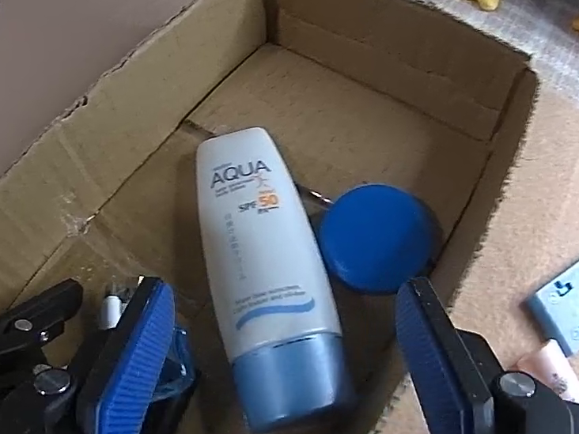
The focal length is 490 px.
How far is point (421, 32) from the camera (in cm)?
23.5
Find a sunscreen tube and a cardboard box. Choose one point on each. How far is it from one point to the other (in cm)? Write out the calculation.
Sunscreen tube: at (270, 281), depth ≈ 18.2 cm
Cardboard box: at (366, 85), depth ≈ 27.6 cm
Difference across the image ≈ 10.4 cm
Depth difference = 27.6 - 18.2 = 9.4 cm
Straight-line distance = √(difference across the image² + depth difference²) = √(10.4² + 9.4²) = 14.0 cm
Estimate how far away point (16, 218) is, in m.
0.19
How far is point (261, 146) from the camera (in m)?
0.23
